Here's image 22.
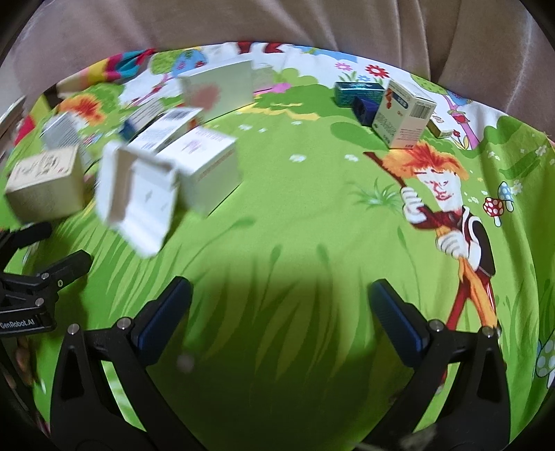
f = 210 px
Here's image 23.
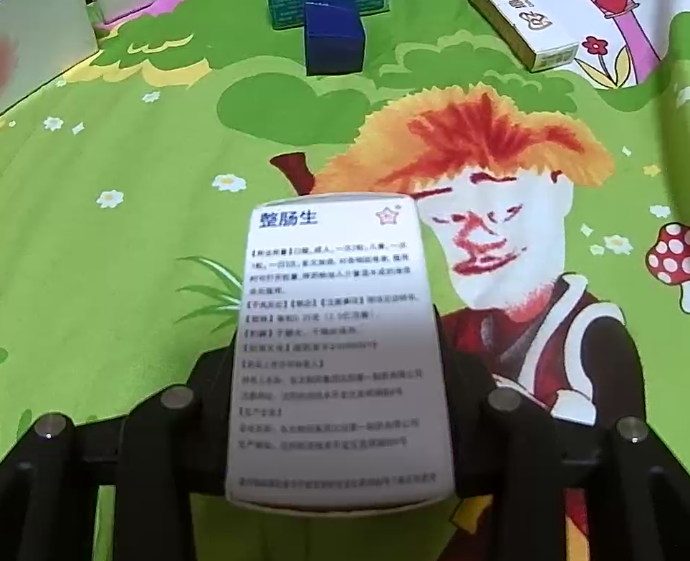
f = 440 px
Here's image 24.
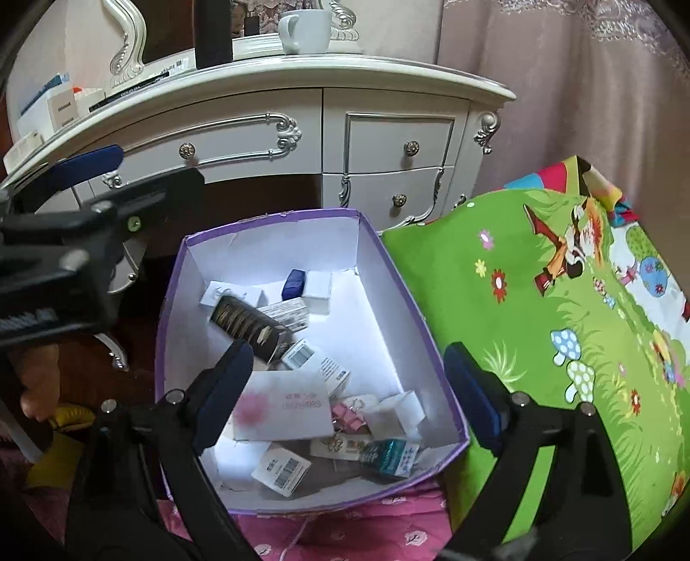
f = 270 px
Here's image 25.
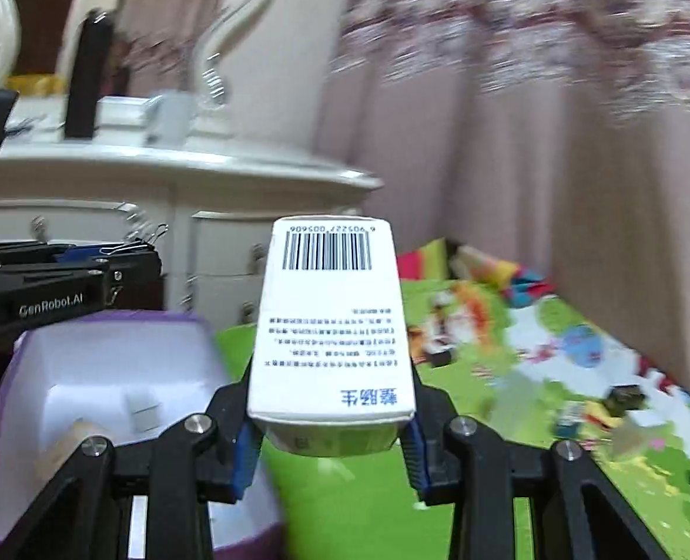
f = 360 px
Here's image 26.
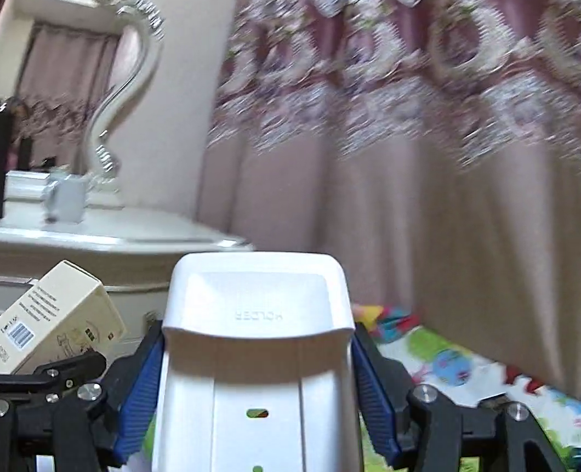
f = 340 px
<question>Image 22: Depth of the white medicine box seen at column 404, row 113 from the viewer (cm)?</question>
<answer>It's about 16.1 cm away.</answer>
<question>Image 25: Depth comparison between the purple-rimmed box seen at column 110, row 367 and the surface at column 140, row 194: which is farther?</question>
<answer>The surface at column 140, row 194, it's more distant.</answer>
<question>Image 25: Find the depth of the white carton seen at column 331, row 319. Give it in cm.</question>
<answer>Its depth is about 9.4 cm.</answer>
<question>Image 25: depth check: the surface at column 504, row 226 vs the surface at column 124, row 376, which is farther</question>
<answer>The surface at column 504, row 226 is more distant.</answer>
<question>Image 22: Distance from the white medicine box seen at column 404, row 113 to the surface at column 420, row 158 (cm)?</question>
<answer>About 5.9 cm.</answer>
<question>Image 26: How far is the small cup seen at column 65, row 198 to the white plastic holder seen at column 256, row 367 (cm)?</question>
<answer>That's roughly 57.7 cm.</answer>
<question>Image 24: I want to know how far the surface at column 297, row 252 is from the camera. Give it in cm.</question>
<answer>The surface at column 297, row 252 sits about 35.6 cm away.</answer>
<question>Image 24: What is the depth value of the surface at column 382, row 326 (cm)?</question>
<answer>Roughly 34.1 cm.</answer>
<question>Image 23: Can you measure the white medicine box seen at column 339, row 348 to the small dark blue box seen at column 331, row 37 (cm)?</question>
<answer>~15.7 cm</answer>
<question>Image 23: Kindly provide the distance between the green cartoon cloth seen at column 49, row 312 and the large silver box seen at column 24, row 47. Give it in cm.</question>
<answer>That's roughly 16.6 cm.</answer>
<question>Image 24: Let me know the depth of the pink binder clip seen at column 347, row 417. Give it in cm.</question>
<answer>The camera is 23.6 cm from the pink binder clip seen at column 347, row 417.</answer>
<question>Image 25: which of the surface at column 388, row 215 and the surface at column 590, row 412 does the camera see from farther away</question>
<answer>The surface at column 388, row 215 is the farther one.</answer>
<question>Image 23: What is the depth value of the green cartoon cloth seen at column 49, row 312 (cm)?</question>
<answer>I'd estimate 13.0 cm.</answer>
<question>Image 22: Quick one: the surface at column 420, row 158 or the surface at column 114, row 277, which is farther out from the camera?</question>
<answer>The surface at column 420, row 158 is farther.</answer>
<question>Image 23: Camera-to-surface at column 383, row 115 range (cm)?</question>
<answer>Close to 18.1 cm.</answer>
